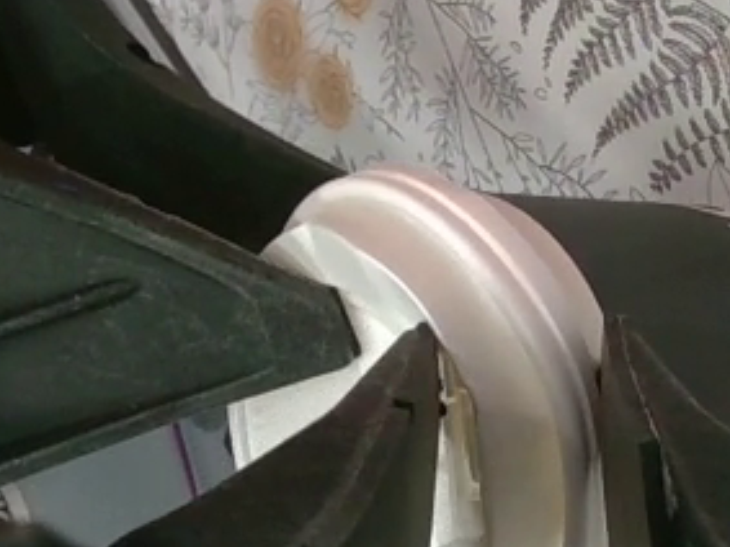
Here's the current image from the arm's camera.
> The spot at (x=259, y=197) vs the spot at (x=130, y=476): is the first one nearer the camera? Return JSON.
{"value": true}
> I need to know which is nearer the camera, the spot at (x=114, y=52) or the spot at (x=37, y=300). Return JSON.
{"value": "spot at (x=37, y=300)"}
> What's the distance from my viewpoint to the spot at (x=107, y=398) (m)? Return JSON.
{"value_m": 0.179}
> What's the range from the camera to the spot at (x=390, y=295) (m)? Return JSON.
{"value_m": 0.156}
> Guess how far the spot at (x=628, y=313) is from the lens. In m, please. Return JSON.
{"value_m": 0.172}
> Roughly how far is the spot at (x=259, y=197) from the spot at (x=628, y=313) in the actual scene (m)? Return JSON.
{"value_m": 0.088}
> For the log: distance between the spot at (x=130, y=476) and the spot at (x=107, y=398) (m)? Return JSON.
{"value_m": 0.465}
